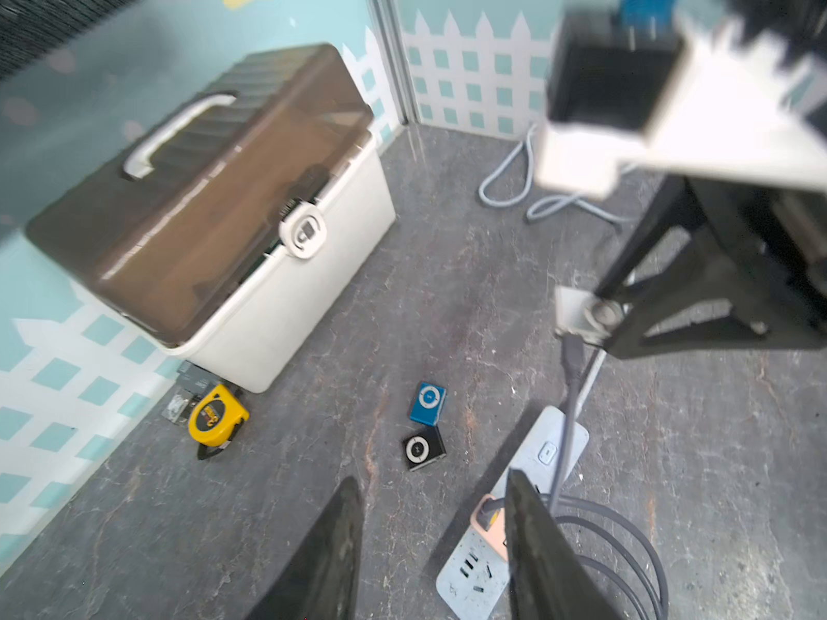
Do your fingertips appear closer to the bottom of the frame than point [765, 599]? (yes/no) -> No.
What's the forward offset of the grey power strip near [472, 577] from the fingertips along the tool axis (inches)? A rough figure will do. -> About 4 inches along the axis.
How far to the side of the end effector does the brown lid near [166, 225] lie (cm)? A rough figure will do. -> Close to 21 centimeters to the left.
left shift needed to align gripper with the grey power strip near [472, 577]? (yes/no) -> no
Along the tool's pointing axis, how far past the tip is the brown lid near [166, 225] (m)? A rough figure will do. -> About 0.22 meters along the axis.
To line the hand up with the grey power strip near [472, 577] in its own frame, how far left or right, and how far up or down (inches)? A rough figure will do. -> Go 1 inch to the right and 9 inches down.
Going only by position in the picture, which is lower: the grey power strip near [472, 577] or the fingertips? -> The grey power strip near [472, 577] is lower in the picture.
